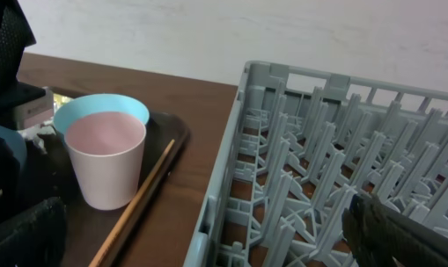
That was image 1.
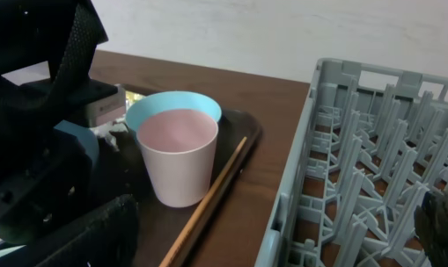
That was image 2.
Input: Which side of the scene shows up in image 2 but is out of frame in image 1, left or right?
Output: Left.
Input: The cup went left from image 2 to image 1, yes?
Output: Yes.
